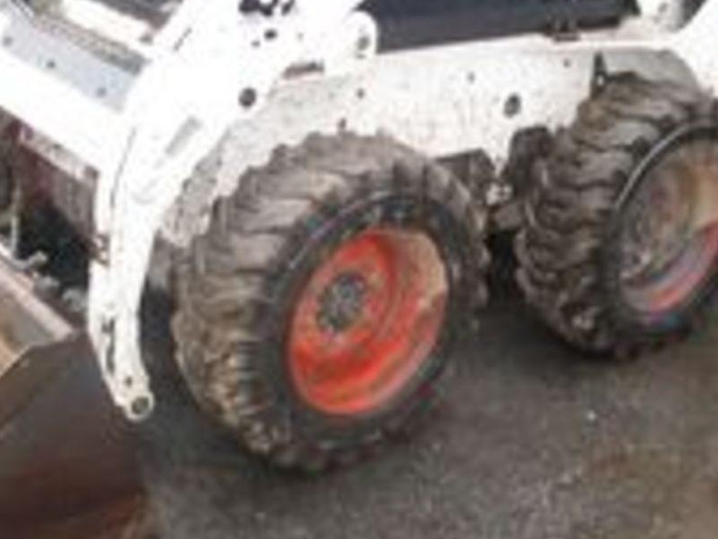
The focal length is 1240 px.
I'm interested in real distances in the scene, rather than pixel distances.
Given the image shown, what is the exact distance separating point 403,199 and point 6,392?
41.9 inches

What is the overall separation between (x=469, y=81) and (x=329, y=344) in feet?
2.78

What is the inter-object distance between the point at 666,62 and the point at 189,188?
1688 mm

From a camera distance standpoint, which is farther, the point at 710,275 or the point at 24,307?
the point at 710,275

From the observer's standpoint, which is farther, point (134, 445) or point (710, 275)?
point (710, 275)

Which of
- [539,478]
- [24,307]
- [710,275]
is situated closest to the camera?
[24,307]

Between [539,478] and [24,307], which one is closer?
[24,307]

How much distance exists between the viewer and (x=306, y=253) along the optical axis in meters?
2.84

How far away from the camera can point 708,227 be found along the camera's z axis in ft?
13.0

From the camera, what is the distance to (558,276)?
361 centimetres

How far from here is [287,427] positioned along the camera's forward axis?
9.86 feet

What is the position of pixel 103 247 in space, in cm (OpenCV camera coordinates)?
(-59, -5, 282)

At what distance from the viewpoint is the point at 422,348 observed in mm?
3294

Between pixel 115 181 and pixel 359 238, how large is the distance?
61 centimetres

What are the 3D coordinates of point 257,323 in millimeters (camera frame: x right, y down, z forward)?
(-231, 120, 2819)

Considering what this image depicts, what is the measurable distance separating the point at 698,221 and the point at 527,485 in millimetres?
1139

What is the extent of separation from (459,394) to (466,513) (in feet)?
1.87

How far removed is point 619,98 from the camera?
11.9 feet

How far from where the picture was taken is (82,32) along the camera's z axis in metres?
3.47

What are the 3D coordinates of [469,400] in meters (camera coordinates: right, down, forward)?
(0.32, 0.37, 3.69)

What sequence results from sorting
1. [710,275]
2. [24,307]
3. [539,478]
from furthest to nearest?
[710,275] > [539,478] > [24,307]

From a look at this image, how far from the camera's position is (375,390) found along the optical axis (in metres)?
3.27

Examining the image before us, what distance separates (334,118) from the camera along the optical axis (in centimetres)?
320
